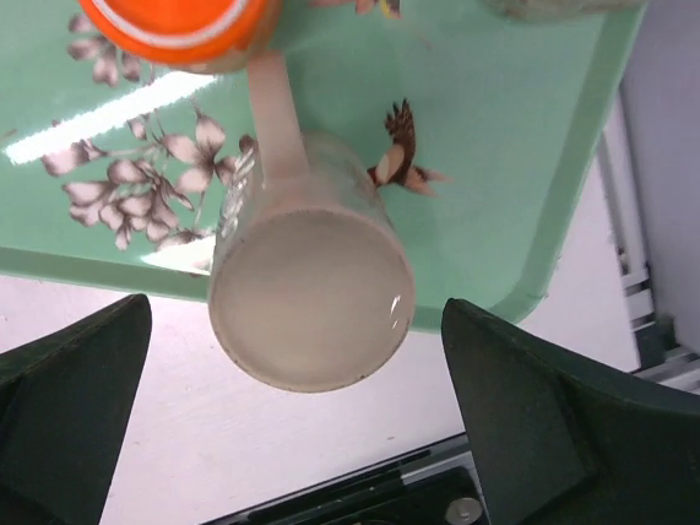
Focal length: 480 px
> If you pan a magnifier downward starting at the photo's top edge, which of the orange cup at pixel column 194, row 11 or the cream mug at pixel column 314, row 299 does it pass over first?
The orange cup
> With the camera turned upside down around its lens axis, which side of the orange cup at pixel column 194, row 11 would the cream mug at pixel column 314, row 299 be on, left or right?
Left
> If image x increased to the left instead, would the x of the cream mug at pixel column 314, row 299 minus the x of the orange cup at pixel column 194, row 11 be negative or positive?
Negative
